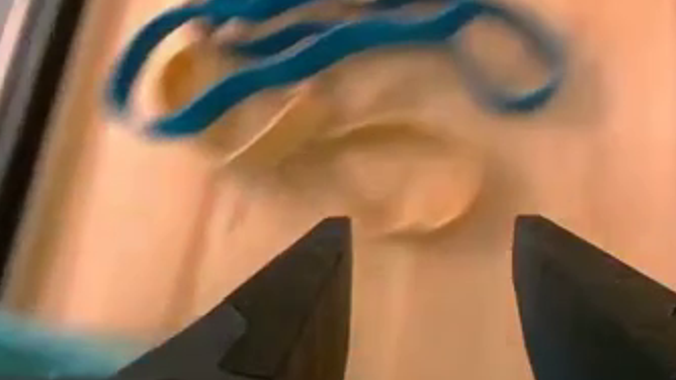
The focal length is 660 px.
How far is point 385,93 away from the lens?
27.0cm

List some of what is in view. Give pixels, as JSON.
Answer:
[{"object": "tan band", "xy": [381, 166]}]

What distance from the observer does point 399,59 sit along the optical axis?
0.271m

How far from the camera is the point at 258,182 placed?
0.915 feet

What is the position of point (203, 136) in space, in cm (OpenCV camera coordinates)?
(-5.8, -2.4, 29.0)

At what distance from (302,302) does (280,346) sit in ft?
0.033

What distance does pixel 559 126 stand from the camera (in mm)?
246

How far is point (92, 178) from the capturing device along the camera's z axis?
0.306 meters

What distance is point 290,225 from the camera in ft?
0.894

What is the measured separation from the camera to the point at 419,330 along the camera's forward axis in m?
0.248

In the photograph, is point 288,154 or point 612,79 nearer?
point 612,79

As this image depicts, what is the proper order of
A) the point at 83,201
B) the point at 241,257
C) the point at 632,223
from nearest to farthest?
the point at 632,223 → the point at 241,257 → the point at 83,201

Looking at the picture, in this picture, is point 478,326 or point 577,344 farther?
point 478,326

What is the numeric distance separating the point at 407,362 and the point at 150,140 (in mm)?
150

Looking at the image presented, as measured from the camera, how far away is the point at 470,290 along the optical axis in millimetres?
245

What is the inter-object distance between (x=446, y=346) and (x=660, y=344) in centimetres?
18.5

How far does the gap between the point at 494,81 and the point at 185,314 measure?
0.518 feet

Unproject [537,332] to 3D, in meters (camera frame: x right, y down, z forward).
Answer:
(0.029, 0.020, 0.094)
